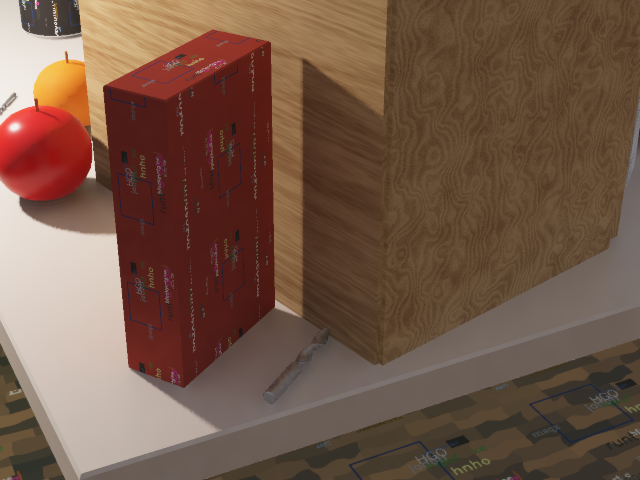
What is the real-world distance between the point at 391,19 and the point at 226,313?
0.205 metres

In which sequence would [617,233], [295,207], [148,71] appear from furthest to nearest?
[617,233]
[295,207]
[148,71]

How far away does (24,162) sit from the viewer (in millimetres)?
824

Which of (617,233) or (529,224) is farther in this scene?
(617,233)

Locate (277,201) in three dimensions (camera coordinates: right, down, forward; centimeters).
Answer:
(-2.6, -2.3, 71.1)

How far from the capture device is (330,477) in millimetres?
1982

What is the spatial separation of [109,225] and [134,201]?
21.8 centimetres

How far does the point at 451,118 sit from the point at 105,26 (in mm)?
284

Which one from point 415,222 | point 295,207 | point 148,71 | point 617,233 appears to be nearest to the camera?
point 148,71

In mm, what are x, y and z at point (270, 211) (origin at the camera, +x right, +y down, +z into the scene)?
(-30, -17, 704)

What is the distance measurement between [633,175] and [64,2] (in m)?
0.572

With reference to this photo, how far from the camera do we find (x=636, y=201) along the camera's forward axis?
0.869 m

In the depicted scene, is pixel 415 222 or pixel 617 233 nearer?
pixel 415 222

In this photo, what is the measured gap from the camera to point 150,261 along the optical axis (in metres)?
0.635

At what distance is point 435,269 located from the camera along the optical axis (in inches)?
27.01

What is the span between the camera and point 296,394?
0.664 m

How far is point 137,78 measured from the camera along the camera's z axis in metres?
0.605

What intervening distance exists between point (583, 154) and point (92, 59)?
13.73 inches

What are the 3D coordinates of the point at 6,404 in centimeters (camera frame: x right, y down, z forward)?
(-57.3, 30.1, 215.0)

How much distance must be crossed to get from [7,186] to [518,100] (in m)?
0.381

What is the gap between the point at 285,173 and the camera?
69.5 centimetres

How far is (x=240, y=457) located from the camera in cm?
64.8

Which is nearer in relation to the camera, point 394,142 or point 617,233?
point 394,142
